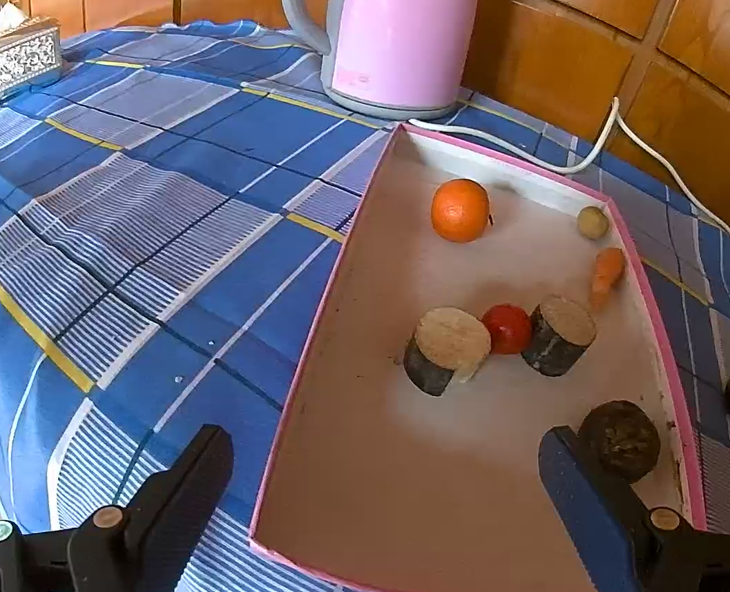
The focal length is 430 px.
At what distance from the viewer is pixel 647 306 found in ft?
0.72

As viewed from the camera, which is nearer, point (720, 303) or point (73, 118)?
point (720, 303)

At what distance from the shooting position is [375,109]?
375 mm

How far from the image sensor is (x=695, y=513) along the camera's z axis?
0.418ft

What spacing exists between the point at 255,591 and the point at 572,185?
1.108ft

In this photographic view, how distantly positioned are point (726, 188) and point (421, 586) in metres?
0.59

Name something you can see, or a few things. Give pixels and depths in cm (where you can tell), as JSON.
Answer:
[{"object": "dark brown wrinkled round fruit", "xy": [621, 437], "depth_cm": 15.4}, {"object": "orange mandarin", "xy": [458, 210], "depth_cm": 23.7}, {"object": "silver patterned tissue box", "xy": [5, 67]}, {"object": "small orange carrot", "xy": [606, 276], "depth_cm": 25.0}, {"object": "red tomato", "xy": [507, 328], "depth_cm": 19.1}, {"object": "small beige ball-shaped fruit", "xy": [594, 222], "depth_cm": 28.9}]

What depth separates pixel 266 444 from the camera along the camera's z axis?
0.16 metres

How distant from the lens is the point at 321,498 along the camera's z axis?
0.14 meters

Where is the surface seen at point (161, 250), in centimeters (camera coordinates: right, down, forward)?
(-11.7, -2.7, 22.4)

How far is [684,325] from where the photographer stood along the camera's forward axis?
26.6 cm

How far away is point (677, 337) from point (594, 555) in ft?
0.87

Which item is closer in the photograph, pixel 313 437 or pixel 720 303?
pixel 313 437

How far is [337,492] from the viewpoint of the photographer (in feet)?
0.48

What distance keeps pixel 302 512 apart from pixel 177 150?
0.29 meters

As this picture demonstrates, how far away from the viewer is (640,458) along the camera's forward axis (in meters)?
0.15

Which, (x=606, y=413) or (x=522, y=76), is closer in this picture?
(x=606, y=413)

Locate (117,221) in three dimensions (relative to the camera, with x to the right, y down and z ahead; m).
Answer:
(-0.157, -0.048, 0.233)
